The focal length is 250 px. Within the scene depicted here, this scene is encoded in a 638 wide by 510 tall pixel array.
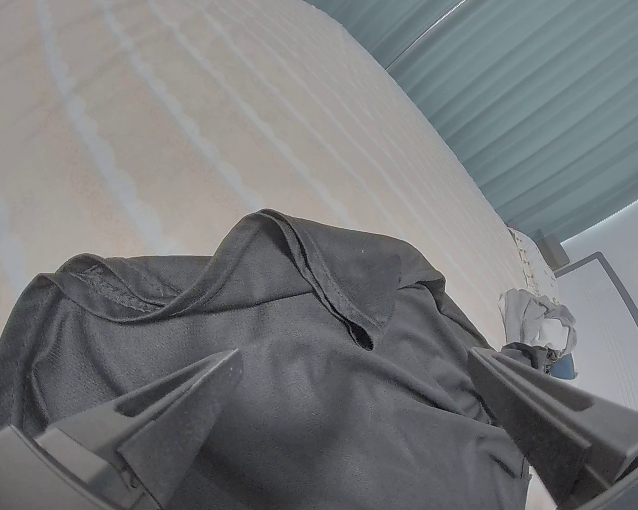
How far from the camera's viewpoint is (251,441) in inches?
4.36

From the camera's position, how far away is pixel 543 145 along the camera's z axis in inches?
40.52

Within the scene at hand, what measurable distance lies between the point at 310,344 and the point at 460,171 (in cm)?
108.2

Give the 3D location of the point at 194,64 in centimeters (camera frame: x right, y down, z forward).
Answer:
(-14.3, -20.2, 21.0)

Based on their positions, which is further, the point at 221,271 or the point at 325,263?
the point at 325,263

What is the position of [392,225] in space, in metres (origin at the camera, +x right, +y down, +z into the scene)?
(0.096, -0.039, 0.311)

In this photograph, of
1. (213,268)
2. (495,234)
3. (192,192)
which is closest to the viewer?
(213,268)

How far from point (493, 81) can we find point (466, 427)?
166.0cm

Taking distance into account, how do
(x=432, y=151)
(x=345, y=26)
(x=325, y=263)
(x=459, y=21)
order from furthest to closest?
(x=345, y=26) > (x=459, y=21) > (x=432, y=151) > (x=325, y=263)

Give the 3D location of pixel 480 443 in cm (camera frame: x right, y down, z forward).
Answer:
(18.1, 23.0, 21.3)

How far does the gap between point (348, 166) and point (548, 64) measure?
1622 mm

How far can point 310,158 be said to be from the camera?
0.262 metres

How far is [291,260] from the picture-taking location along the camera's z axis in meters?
0.183

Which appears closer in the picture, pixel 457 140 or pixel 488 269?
pixel 488 269

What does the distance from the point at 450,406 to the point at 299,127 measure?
355 mm

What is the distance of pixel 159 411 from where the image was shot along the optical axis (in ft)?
0.190

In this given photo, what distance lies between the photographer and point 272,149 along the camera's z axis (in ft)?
0.758

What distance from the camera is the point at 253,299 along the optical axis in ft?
0.498

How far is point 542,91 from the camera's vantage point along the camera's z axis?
869mm

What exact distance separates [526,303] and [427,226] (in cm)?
34.7

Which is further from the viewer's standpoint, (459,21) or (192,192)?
(459,21)

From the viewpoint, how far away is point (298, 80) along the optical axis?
33.1 cm

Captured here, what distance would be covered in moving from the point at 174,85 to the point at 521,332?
68.9 centimetres
